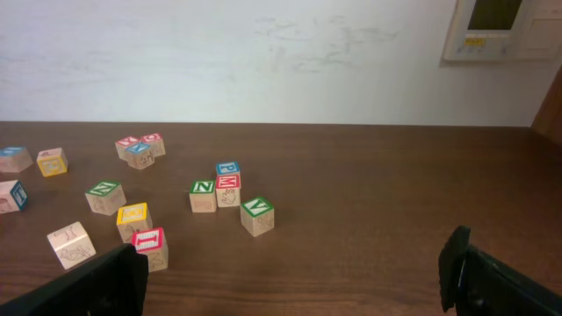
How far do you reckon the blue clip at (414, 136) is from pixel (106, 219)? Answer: Blue clip not visible
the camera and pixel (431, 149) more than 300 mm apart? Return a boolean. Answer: True
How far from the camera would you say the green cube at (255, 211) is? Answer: 330 mm
